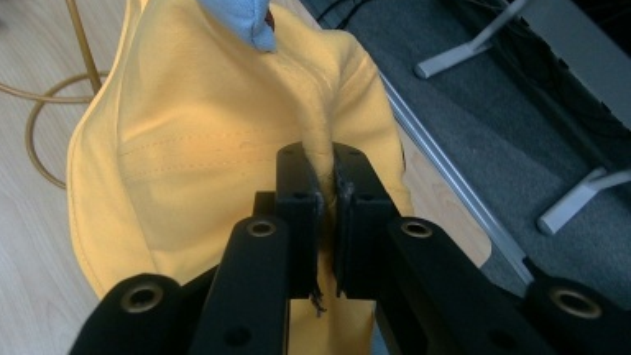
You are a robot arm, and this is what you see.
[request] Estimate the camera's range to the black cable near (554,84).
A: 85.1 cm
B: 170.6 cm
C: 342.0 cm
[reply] B: 170.6 cm
